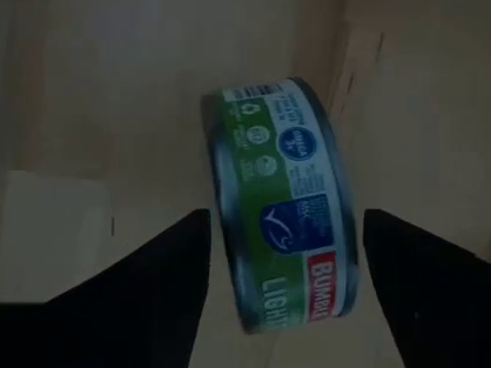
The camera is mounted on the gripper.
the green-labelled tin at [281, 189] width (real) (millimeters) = 34
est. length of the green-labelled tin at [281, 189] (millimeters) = 69
